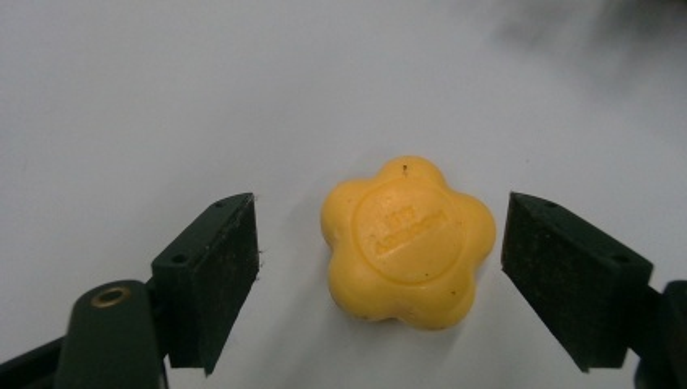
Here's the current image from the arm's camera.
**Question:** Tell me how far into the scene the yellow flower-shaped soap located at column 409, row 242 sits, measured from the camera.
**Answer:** Around 4.6 inches

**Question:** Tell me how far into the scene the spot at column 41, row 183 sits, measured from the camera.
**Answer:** Around 6.9 inches

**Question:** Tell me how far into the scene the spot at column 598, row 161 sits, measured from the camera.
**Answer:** Around 6.5 inches

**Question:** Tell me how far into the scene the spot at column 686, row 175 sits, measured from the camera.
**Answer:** Around 6.3 inches

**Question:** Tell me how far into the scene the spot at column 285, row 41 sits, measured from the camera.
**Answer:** Around 8.2 inches

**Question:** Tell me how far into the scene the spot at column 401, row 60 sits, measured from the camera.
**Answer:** Around 7.8 inches

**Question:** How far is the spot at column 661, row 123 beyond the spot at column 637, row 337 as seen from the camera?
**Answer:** Around 4.3 inches

